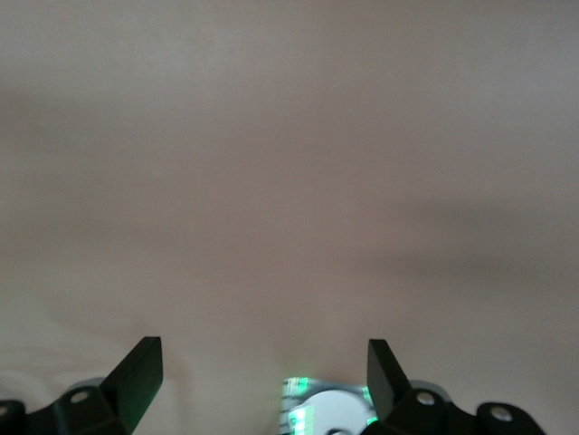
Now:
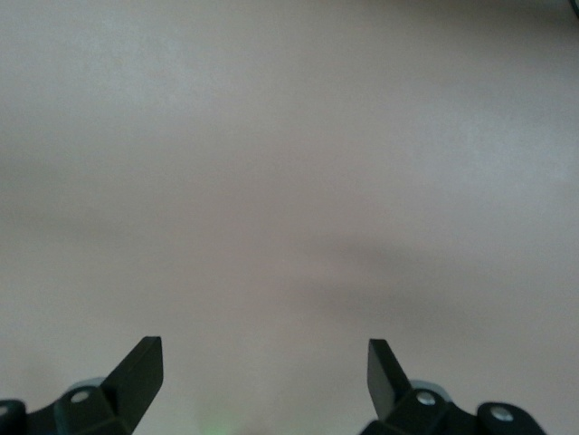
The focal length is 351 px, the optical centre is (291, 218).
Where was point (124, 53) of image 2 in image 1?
[161, 25]
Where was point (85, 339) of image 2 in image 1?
[172, 297]
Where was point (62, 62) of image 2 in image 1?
[111, 47]
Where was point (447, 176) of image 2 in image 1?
[507, 89]
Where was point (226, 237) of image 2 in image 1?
[282, 189]
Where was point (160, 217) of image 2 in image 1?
[218, 178]
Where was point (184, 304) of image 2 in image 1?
[252, 257]
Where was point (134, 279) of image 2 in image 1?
[204, 239]
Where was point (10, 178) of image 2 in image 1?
[88, 162]
